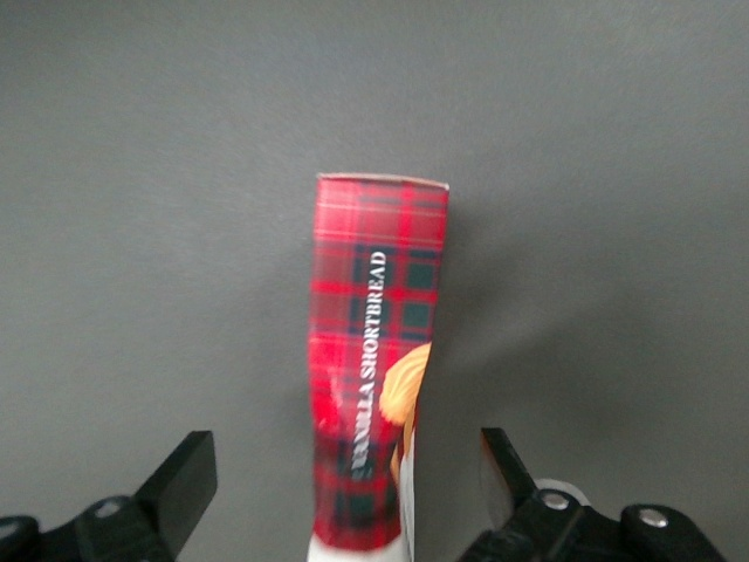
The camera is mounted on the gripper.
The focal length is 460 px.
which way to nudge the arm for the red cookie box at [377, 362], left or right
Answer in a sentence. To line up with the red cookie box at [377, 362], the gripper must shift right.
